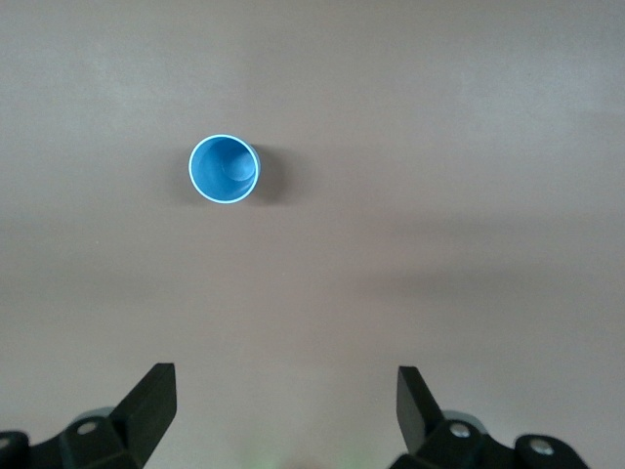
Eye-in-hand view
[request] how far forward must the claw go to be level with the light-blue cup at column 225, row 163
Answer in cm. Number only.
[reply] 38.4
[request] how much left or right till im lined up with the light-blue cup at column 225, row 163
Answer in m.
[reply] 0.112 to the left
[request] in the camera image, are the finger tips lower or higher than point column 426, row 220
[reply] lower
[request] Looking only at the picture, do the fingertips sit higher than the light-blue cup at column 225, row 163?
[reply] no
